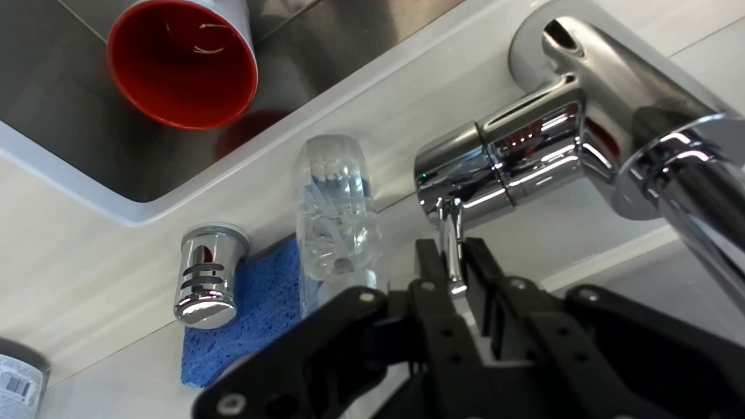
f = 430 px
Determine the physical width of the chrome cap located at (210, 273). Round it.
Just about 3 cm.
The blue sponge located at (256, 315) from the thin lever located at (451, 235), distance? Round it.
~16 cm
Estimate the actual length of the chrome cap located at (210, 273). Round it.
It comes to about 7 cm.
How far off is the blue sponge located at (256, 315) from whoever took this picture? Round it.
Depth: 27 cm.
